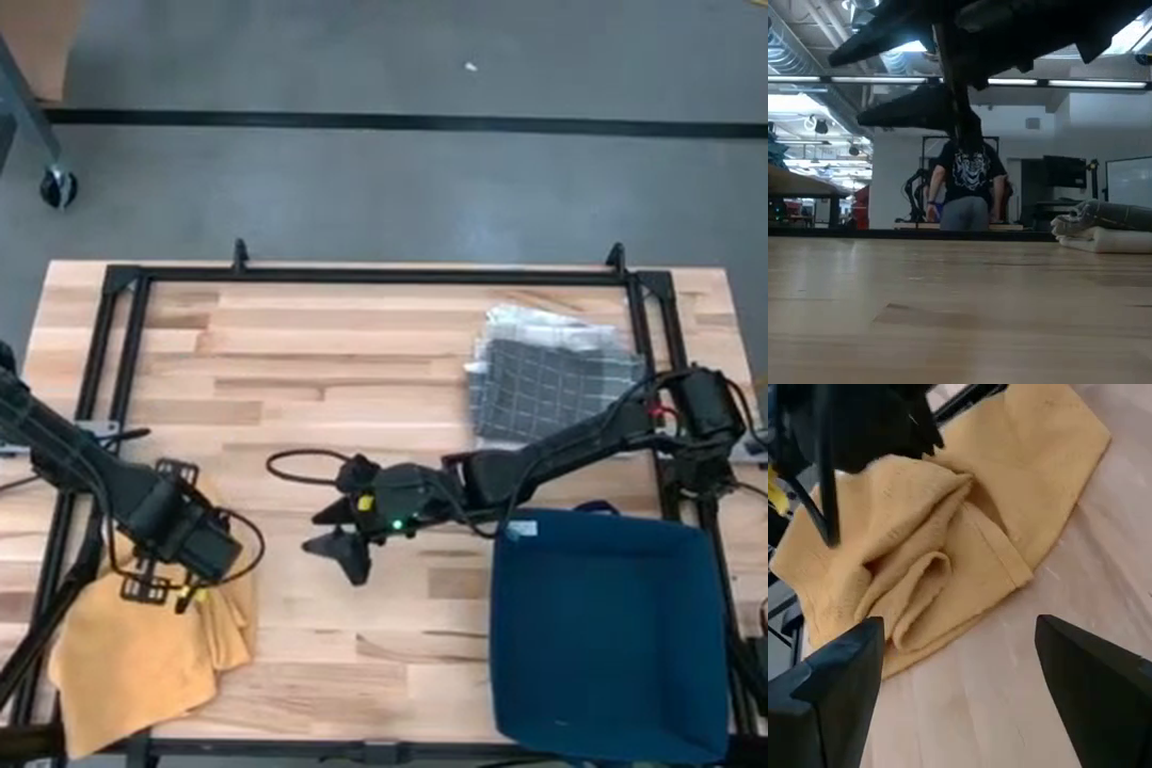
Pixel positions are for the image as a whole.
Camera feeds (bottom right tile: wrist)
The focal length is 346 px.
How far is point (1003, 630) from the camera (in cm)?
24.7
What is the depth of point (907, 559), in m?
0.288
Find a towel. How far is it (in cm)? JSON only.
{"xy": [941, 566], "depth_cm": 28.8}
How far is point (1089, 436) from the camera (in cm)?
28.8
